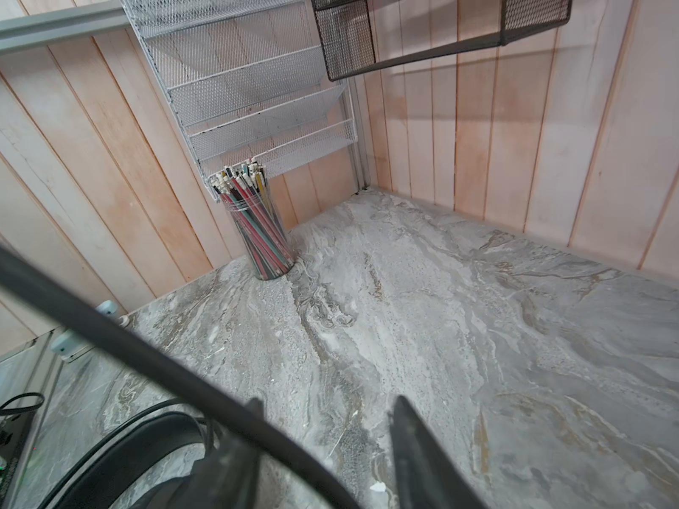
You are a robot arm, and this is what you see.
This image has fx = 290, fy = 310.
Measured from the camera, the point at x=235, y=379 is 360 millimetres away.
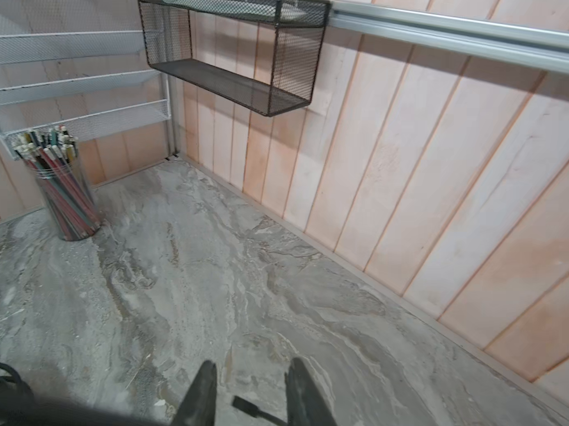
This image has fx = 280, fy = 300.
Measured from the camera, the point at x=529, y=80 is 355 millimetres away.
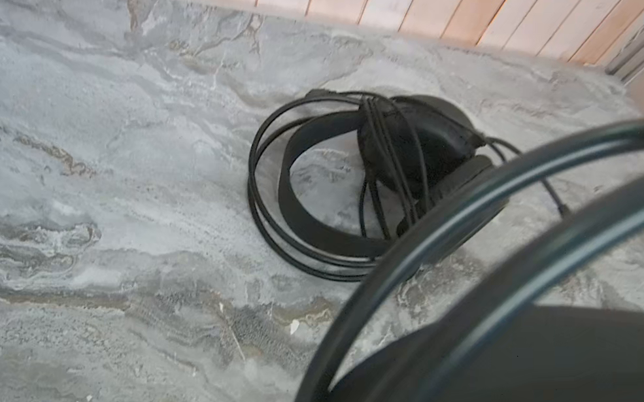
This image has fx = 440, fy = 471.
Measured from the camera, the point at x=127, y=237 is 348 millimetres away.
